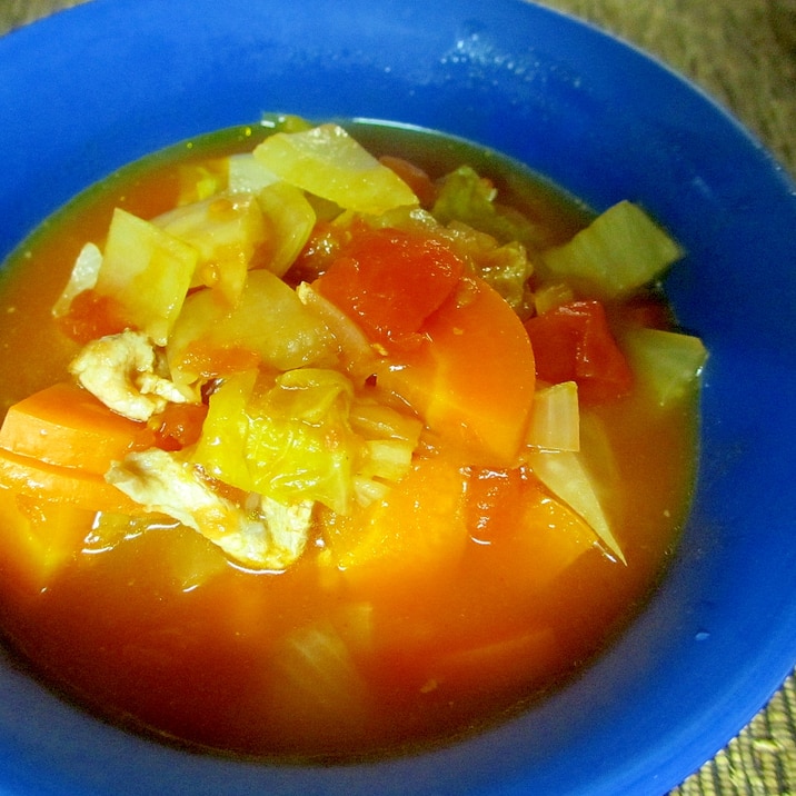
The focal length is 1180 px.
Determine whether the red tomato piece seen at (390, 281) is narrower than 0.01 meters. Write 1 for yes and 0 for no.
0
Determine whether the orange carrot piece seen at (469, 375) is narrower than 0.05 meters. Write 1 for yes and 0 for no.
1
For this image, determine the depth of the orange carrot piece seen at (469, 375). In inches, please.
9.0 inches
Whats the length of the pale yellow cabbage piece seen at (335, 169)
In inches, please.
1.5 inches
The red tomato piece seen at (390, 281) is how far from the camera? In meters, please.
0.235 meters
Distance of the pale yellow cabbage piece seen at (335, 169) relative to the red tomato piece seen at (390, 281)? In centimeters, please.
4.9 centimeters
